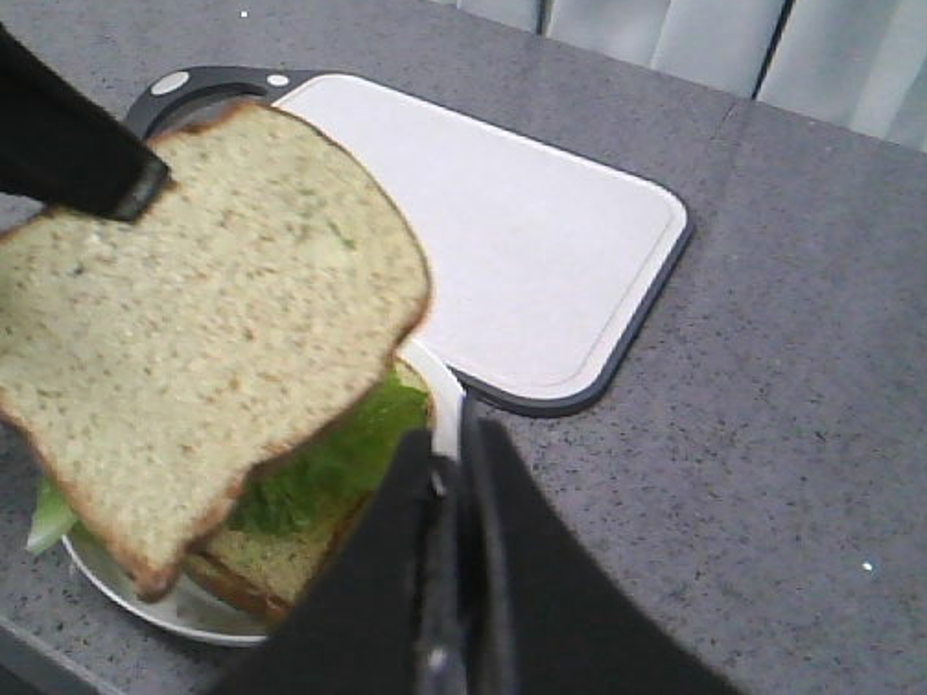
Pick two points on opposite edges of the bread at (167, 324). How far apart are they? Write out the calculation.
Physical size ~ 13.5 cm
Opposite edges: (30, 442), (357, 164)
Size in pixels = sqrt((357 - 30)**2 + (442 - 164)**2) = 429 px
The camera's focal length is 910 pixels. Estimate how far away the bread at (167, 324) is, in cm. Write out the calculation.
Distance from the camera = focal length * physical size / size in pixels = 910 * 13.5 / 429 = 28.6 cm
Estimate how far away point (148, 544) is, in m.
0.238
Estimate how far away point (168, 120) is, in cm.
62.9
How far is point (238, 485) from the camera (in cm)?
25.3
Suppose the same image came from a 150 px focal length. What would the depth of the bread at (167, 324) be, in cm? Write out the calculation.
Distance from the camera = focal length * physical size / size in pixels = 150 * 13.5 / 429 = 4.7 cm
